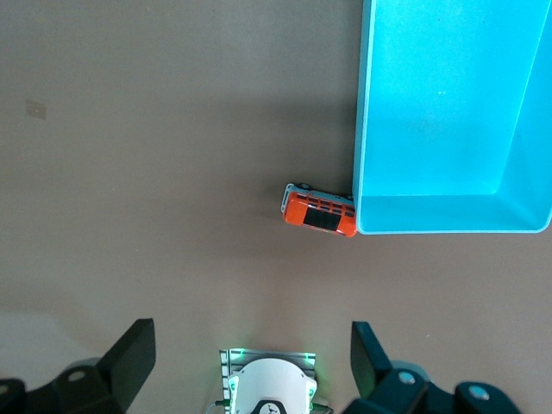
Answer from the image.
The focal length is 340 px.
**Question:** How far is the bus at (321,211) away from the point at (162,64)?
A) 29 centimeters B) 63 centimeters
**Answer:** A

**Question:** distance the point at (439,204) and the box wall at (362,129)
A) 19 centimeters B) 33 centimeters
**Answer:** A

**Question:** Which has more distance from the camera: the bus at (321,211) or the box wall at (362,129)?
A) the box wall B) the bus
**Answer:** B

